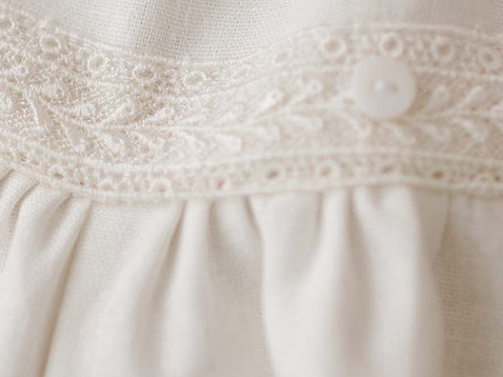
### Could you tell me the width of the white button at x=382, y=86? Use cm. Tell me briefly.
The width across the white button at x=382, y=86 works out to 1.0 cm.

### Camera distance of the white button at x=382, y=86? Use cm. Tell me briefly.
The range from the camera to the white button at x=382, y=86 is 31.9 cm.

